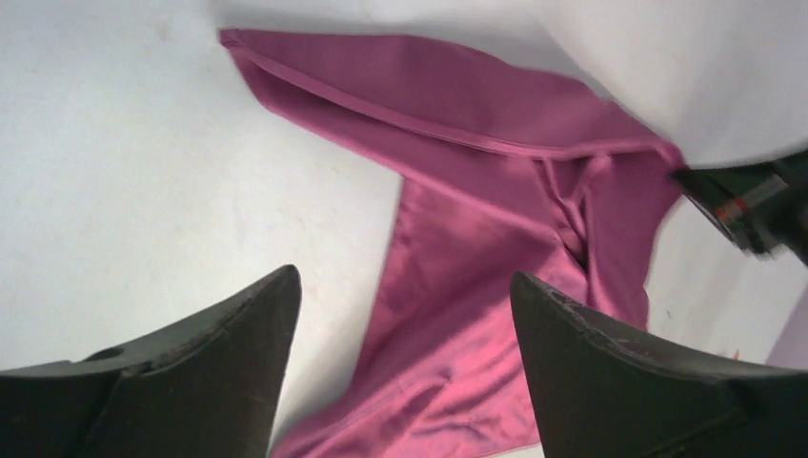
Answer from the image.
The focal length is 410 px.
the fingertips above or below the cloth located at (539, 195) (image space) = below
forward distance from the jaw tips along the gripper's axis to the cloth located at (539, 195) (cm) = 14.5
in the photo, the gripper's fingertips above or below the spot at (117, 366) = above
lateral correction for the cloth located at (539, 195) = right
